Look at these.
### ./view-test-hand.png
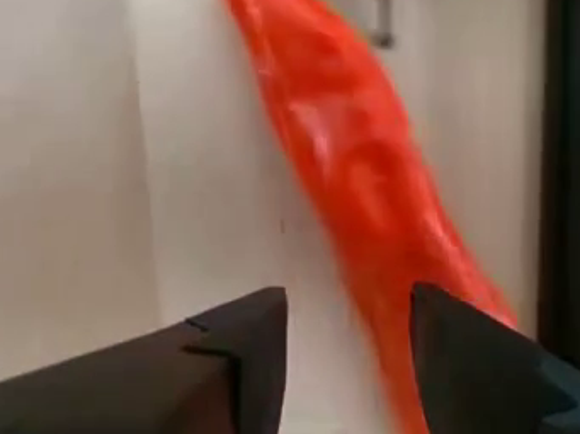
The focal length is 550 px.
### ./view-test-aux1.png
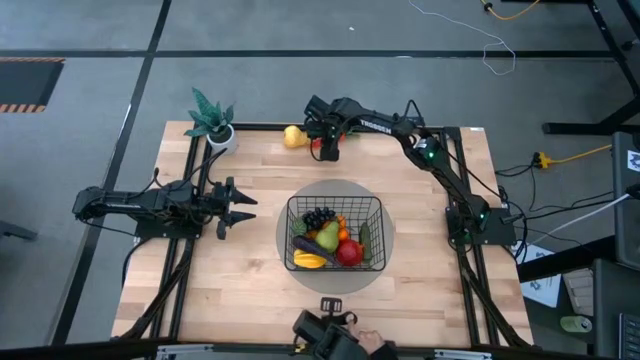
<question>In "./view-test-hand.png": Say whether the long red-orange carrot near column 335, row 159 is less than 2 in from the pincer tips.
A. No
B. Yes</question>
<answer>B</answer>
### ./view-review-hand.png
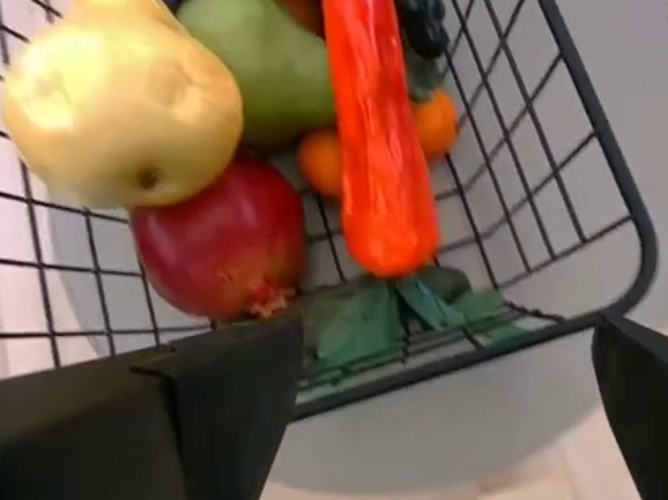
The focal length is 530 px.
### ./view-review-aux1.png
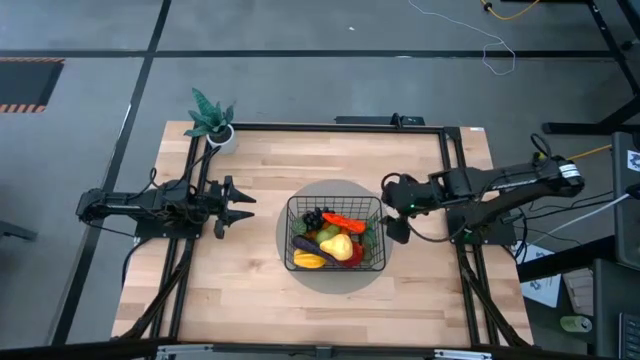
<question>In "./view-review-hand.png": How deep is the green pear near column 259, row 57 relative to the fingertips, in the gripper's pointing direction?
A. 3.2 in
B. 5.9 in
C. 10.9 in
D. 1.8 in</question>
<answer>B</answer>
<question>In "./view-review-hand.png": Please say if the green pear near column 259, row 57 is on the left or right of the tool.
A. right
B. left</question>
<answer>B</answer>
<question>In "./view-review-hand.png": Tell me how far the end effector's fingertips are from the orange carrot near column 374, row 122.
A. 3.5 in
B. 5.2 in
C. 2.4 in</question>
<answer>B</answer>
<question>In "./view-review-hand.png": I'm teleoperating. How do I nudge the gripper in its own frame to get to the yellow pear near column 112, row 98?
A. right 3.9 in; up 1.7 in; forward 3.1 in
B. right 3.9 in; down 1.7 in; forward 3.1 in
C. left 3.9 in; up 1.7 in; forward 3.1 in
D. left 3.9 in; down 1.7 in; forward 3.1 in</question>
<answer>C</answer>
